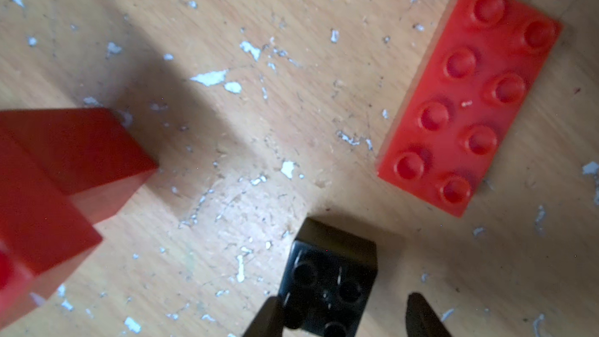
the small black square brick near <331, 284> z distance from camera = 10 cm
